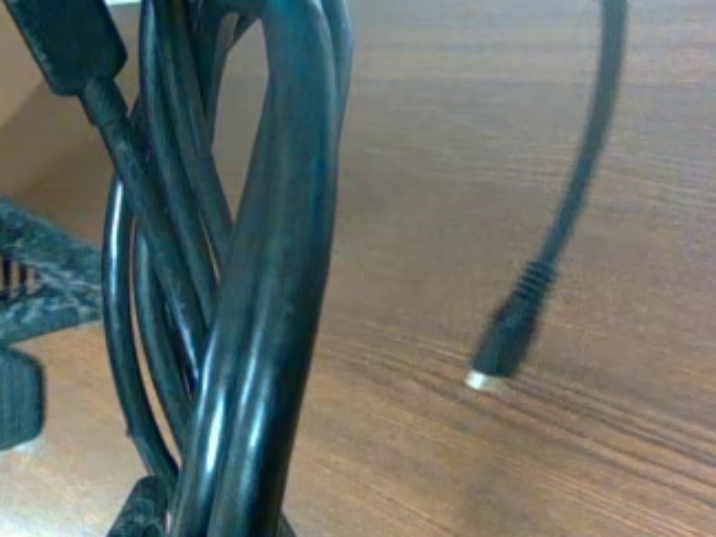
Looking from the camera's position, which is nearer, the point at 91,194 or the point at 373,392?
the point at 373,392

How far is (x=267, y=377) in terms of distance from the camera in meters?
0.068

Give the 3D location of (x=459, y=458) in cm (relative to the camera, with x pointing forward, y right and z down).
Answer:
(42.9, 5.5, 10.9)

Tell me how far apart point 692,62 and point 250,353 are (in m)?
0.549

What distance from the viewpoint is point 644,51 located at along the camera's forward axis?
567mm

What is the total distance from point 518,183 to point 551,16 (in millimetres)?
181

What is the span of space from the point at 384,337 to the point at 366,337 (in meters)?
0.013

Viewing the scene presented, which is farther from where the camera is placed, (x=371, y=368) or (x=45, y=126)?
(x=45, y=126)

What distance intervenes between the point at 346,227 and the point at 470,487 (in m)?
0.231

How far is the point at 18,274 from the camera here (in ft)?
0.600

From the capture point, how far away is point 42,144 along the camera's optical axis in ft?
2.874

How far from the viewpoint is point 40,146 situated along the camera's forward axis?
2.871 feet

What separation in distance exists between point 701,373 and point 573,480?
8.7 cm

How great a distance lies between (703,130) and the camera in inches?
19.86

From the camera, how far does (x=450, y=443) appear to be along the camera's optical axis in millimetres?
437

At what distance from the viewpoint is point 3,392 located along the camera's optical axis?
0.110 meters

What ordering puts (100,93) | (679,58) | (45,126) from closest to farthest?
(100,93), (679,58), (45,126)

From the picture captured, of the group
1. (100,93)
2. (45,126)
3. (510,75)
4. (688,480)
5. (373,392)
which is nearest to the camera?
(100,93)

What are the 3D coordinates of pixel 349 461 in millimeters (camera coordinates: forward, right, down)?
(452, -7, 120)

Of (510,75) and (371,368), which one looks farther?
(510,75)

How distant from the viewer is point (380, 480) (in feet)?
1.434

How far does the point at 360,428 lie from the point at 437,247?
143mm

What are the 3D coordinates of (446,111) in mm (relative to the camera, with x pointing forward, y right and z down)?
(611, 68, -129)
